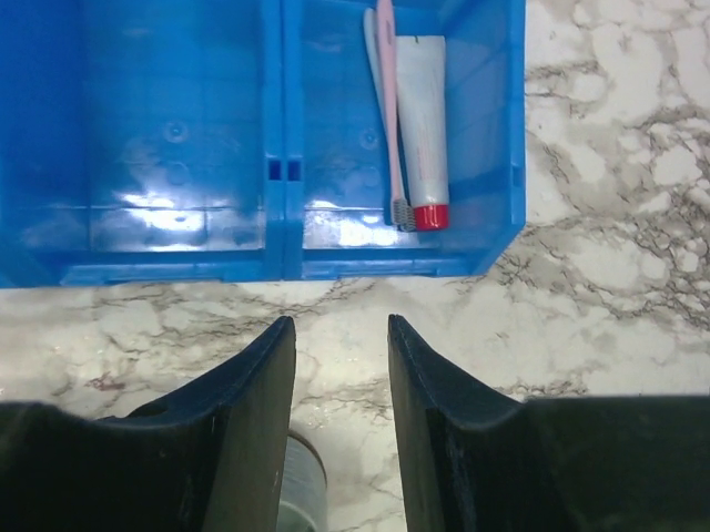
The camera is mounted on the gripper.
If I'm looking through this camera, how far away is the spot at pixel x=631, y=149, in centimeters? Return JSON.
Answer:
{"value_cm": 42.2}
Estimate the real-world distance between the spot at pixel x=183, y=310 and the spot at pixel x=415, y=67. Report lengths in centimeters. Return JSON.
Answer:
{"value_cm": 27.4}
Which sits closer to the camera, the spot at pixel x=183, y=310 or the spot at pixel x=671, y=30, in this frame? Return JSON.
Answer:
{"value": "spot at pixel x=183, y=310"}
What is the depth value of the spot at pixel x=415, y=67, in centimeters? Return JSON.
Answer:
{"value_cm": 35.9}
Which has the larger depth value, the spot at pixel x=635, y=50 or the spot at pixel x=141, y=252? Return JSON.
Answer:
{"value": "spot at pixel x=635, y=50"}
